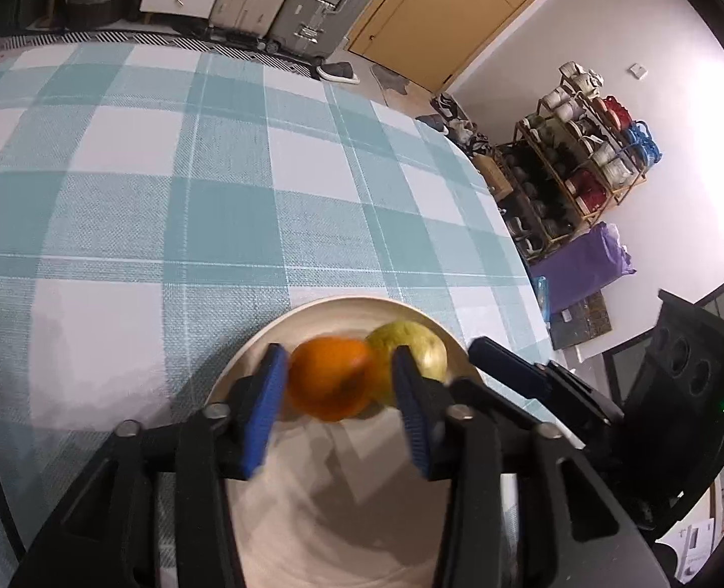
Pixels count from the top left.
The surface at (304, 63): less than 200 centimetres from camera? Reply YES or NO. YES
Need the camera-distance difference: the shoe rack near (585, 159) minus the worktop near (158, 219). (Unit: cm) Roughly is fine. around 100 centimetres
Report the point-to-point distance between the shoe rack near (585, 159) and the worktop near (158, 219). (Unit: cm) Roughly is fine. around 172 centimetres
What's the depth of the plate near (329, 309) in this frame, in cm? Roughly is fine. around 16 centimetres
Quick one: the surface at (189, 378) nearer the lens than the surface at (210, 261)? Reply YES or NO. YES
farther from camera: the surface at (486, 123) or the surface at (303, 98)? the surface at (486, 123)
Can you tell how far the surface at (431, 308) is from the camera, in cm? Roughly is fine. around 24 centimetres
